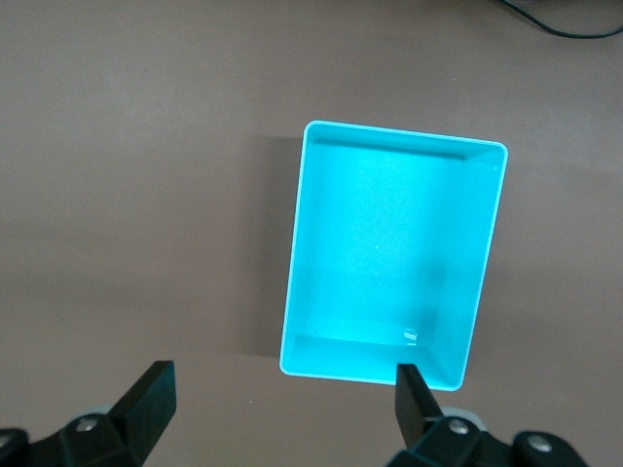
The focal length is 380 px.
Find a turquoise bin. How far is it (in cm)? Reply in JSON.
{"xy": [396, 204], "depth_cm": 55.2}
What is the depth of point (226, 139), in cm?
53.7
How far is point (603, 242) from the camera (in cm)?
56.2
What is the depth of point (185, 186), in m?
0.547
